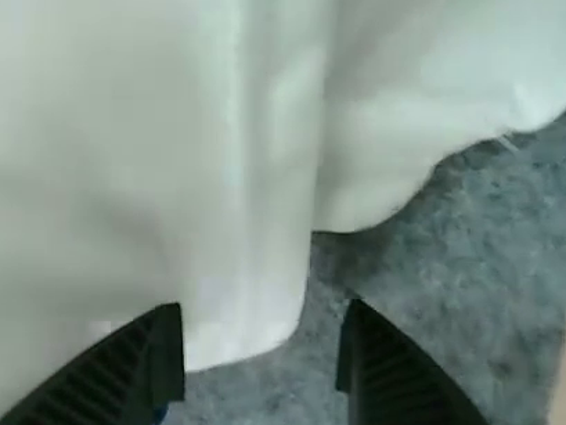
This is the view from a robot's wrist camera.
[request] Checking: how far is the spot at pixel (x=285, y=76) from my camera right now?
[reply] 12.5 centimeters
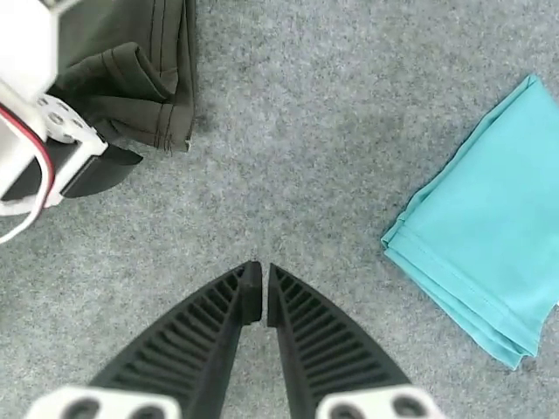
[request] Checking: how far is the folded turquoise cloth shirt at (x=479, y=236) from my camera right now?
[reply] 28.4 centimeters
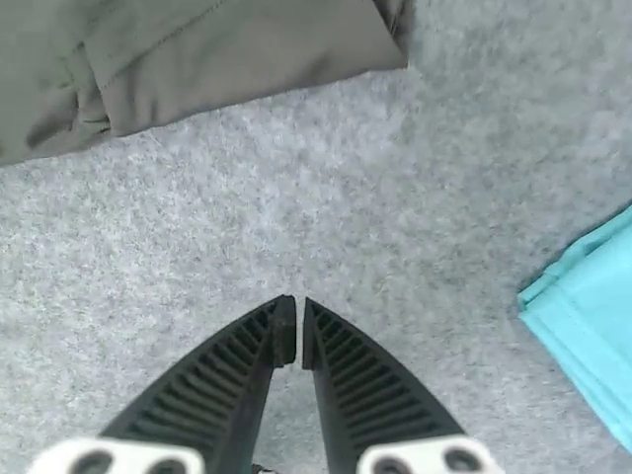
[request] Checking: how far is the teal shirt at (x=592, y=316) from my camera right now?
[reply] 23.4 centimeters
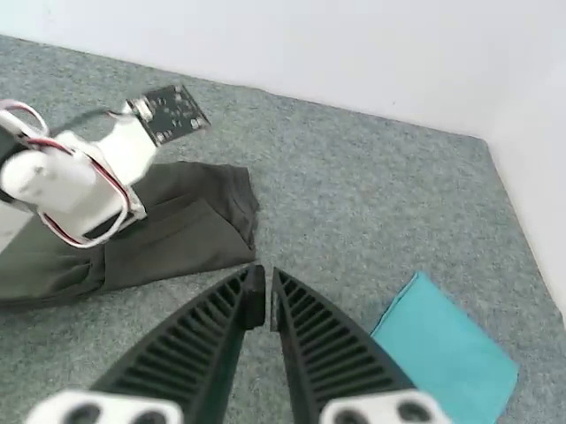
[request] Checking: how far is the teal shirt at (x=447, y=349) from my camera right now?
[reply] 40.8 centimeters
